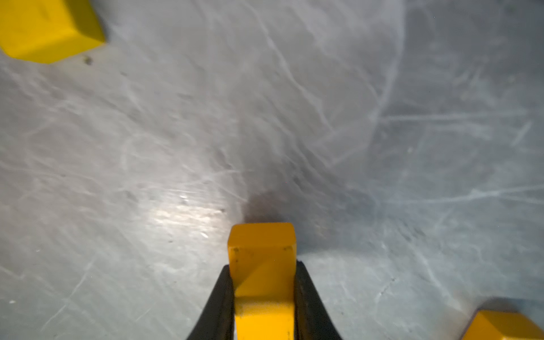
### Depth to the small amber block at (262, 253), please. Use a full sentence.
The z-distance from the camera to the small amber block at (262, 253) is 8.1 centimeters.

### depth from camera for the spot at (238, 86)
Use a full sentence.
From the viewpoint of this photo, the spot at (238, 86) is 8.2 centimeters away.

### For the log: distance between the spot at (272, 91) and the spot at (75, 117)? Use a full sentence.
The real-world distance between the spot at (272, 91) and the spot at (75, 117) is approximately 8.9 centimeters.

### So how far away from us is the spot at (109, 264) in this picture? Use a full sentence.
From the lens, the spot at (109, 264) is about 10.9 centimeters away.

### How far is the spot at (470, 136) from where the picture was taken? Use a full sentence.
The image puts the spot at (470, 136) at a depth of 8.7 centimeters.

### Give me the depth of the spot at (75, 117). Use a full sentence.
The spot at (75, 117) appears at a camera distance of 8.5 centimeters.

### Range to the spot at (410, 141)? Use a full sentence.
Judging by eye, the spot at (410, 141) is 8.8 centimeters from the camera.

